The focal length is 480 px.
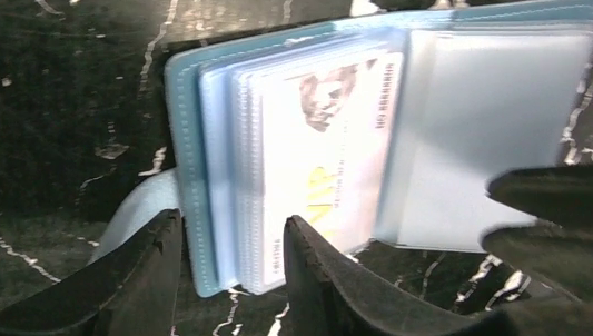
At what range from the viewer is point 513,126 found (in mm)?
184

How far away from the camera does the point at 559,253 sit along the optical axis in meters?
0.14

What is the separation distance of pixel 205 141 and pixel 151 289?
6.4 centimetres

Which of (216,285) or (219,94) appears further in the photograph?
(216,285)

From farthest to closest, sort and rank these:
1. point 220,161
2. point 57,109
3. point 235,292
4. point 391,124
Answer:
point 235,292 > point 391,124 > point 220,161 > point 57,109

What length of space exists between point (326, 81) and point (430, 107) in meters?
0.05

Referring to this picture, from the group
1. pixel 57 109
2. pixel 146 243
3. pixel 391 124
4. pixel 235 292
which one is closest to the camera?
pixel 146 243

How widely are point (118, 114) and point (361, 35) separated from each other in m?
0.08

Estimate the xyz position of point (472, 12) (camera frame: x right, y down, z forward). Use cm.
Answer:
(5.9, -5.3, 17.1)

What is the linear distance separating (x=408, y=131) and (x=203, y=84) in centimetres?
8.4

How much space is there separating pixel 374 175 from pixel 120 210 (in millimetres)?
96

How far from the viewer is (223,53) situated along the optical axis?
0.14 meters

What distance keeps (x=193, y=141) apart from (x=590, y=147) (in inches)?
9.21

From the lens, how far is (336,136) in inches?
6.63

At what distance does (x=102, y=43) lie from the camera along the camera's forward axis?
129 millimetres

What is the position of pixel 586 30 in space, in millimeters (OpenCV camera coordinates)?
(94, -45, 168)

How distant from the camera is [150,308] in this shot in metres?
0.10

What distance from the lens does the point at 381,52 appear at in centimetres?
16.1

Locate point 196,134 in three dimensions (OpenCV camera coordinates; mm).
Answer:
(-32, -11, 150)

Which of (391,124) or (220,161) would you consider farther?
(391,124)

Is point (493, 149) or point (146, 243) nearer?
point (146, 243)

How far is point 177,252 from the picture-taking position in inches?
5.40

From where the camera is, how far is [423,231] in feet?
0.69
